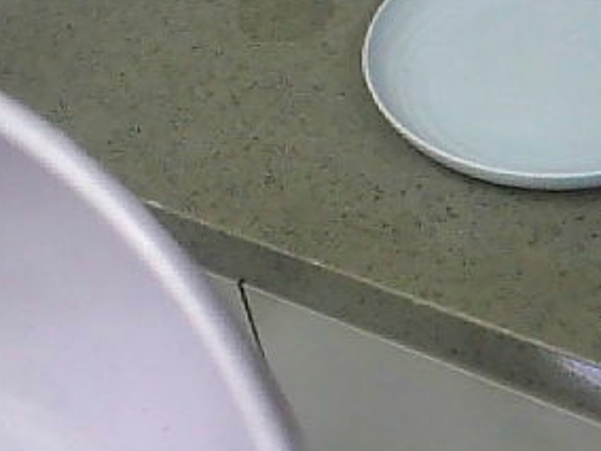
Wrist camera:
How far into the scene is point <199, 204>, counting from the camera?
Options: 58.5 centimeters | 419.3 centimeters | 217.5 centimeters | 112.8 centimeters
58.5 centimeters
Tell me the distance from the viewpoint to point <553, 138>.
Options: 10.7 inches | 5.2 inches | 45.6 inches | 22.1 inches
22.1 inches
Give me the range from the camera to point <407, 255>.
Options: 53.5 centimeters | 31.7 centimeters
53.5 centimeters
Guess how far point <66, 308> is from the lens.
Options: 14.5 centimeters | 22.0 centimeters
14.5 centimeters
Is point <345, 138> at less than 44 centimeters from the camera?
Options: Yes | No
No
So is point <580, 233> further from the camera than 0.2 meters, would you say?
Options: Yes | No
Yes
